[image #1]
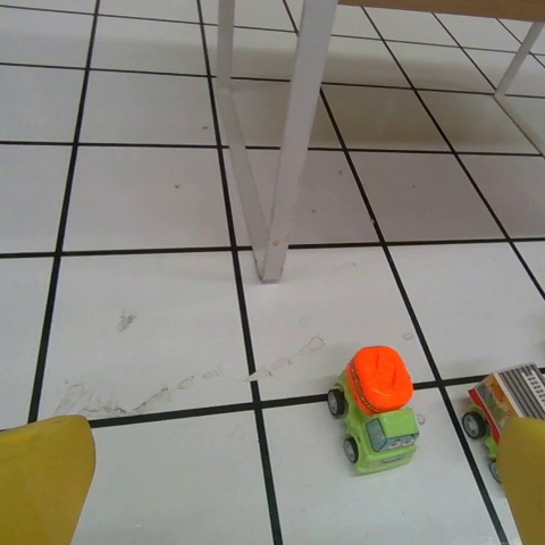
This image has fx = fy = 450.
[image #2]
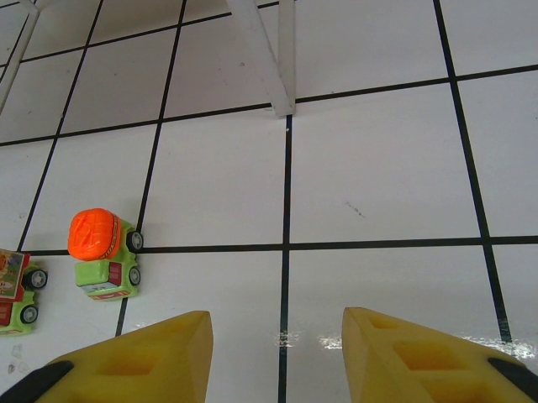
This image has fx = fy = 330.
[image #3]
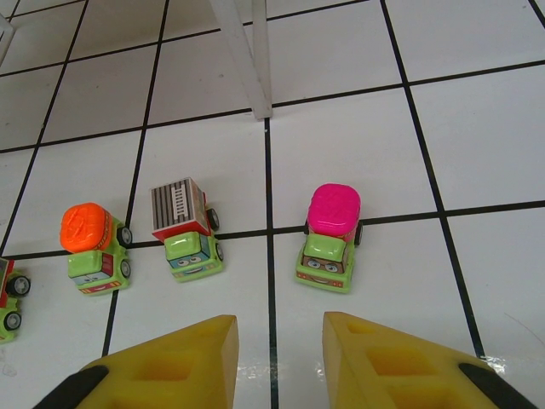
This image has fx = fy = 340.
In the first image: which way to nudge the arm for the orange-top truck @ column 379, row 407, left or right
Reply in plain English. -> My answer: right.
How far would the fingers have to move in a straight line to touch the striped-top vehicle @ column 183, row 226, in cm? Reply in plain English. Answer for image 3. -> It measures 10.3 cm.
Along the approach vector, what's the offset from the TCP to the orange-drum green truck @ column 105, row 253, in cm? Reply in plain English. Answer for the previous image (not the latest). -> Around 8.4 cm to go.
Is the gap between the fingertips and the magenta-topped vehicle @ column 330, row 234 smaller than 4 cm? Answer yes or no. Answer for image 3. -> no
